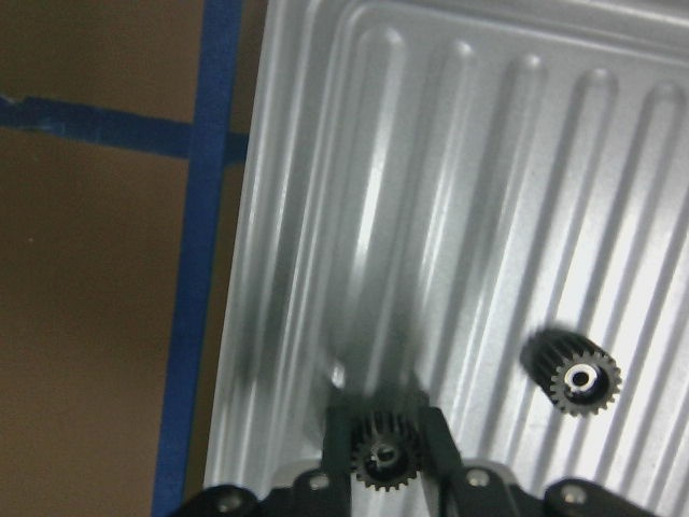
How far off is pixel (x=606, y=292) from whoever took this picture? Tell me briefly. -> The depth is 0.150 m.
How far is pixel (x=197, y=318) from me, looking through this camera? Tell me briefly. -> Pixel (x=197, y=318) sits about 0.152 m away.
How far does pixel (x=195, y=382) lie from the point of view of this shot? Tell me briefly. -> The camera is 0.156 m from pixel (x=195, y=382).
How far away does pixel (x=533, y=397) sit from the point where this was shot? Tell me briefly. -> Somewhere near 0.157 m.
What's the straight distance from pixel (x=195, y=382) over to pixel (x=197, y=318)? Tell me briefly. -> 0.021 m or so.
